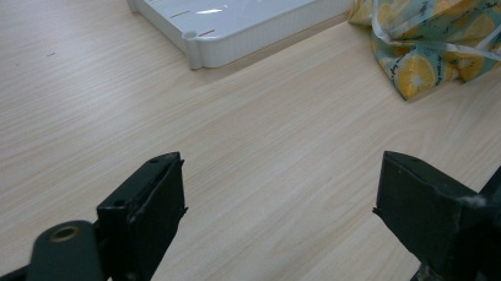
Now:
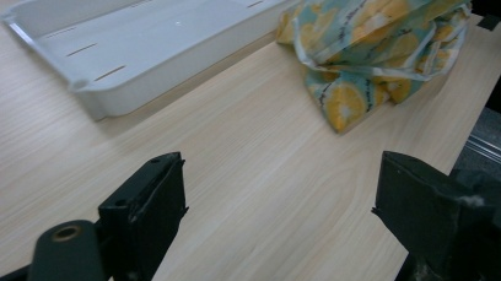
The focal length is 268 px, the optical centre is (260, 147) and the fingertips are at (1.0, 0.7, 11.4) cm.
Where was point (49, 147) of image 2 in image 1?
[159, 85]
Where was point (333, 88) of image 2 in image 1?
[407, 59]
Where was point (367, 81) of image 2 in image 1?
[439, 57]
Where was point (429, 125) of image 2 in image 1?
[497, 103]
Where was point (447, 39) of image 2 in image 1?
out of view
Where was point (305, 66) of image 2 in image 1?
[378, 42]
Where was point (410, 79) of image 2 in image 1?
[484, 57]
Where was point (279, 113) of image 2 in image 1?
[351, 79]
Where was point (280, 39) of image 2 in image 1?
[353, 19]
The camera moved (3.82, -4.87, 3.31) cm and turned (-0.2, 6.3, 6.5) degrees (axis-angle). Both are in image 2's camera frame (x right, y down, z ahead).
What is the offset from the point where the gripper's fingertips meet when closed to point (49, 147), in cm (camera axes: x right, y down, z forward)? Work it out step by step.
Match in image 1: (159, 85)
Lens distortion: small
Corrected for the turn = (159, 85) rotated by (0.2, -6.3, -6.5) degrees = (117, 95)
Disparity in x = 117 - 49 = 68 px
Pixels from centre = 117 - 260 = -143 px
Depth = (focal length * move right - pixels from centre * move ahead) / disparity = (268 * 3.82 - (-143) * 3.31) / 68 = (1023.76 - (-473.33)) / 68 = 1497.09 / 68 = 22.0 cm
Right of the camera ≈ -17.6 cm
Down from the camera ≈ 0.0 cm
From the fingertips = (right, down, depth) - fingertips = (-17.6, 0.0, 22.0) - (1.0, 0.7, 11.4) = (-18.6, -0.7, 10.6) cm
Would closing now pinch that exact spot? no
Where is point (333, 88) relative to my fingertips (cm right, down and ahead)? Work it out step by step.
Match in image 1: (407, 59)
Lens distortion: small
Corrected for the turn = (407, 59) rotated by (0.2, -6.3, -6.5) degrees = (361, 49)
Disparity in y = 49 - 88 = -39 px
Pixels from centre = 49 - 147 = -98 px
Depth = (focal length * move down - pixels from centre * move ahead) / disparity = (268 * (-4.87) - (-98) * 3.31) / (-39) = (-1305.16 - (-324.38)) / (-39) = -980.78 / (-39) = 25.1 cm
Right of the camera = (x - centre x) * depth / focal length = (333 - 260) * 25.1 / 268 = 6.8 cm
Down from the camera = (y - centre y) * depth / focal length = (88 - 147) * 25.1 / 268 = -5.5 cm
From the fingertips = (right, down, depth) - fingertips = (6.8, -5.5, 25.1) - (1.0, 0.7, 11.4) = (5.8, -6.2, 13.7) cm
Would closing now pinch that exact spot? no
